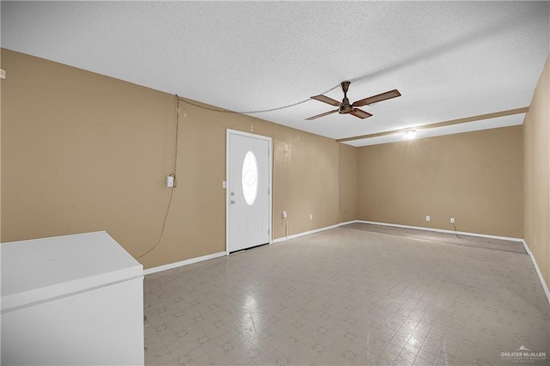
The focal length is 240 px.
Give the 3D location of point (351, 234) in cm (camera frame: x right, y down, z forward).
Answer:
(190, 126, 600)

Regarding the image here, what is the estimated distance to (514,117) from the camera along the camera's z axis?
4.52 meters

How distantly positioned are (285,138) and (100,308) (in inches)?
188

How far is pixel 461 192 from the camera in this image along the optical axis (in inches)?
230

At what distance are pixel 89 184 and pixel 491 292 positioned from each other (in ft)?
15.8

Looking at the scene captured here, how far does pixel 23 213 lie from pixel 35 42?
1666mm

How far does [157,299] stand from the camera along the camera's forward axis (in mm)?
2609

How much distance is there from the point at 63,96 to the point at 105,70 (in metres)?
0.53

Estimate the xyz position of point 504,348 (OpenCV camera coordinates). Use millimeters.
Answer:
(1754, 1267, 1857)

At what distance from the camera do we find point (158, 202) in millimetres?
3400

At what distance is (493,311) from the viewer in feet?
7.79

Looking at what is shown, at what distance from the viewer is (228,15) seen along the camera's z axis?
1.93 m

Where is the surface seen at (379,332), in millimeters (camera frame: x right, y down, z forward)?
(888, 1268, 2062)

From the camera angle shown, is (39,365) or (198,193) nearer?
(39,365)

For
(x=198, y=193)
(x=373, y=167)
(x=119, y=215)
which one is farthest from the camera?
(x=373, y=167)

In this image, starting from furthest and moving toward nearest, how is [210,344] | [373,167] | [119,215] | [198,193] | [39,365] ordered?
[373,167]
[198,193]
[119,215]
[210,344]
[39,365]

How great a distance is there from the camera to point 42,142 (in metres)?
2.56

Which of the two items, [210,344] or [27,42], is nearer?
[210,344]

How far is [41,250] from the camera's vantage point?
1.24 metres

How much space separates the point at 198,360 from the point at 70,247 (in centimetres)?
117

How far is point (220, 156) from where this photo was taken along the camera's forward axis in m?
4.12

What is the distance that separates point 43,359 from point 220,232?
3321mm
